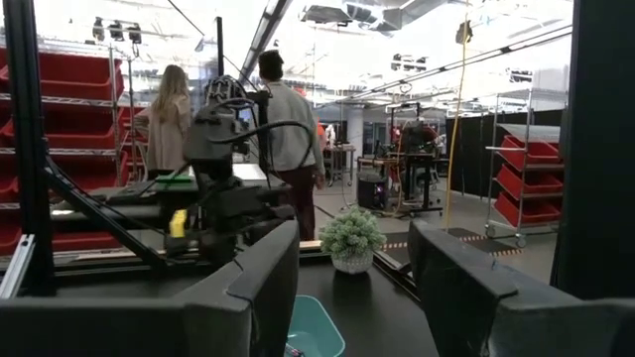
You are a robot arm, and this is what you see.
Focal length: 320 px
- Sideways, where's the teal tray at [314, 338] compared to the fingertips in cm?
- left by 2.1 centimeters
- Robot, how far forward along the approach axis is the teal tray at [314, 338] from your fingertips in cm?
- approx. 25.0 centimeters
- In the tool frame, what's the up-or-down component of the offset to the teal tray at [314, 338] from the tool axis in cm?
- down by 31.4 centimeters
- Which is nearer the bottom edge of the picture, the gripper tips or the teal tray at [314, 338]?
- the teal tray at [314, 338]
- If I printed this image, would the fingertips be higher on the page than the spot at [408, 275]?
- yes
